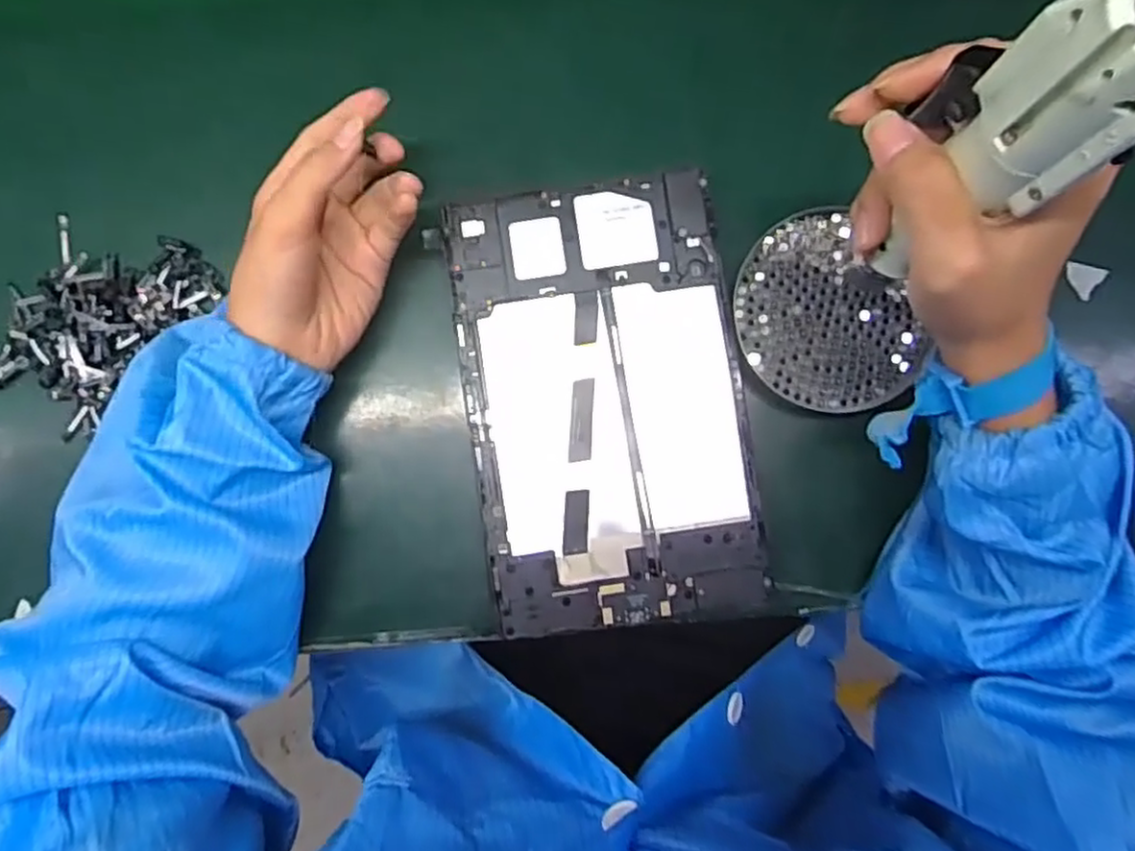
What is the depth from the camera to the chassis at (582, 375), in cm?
39.0
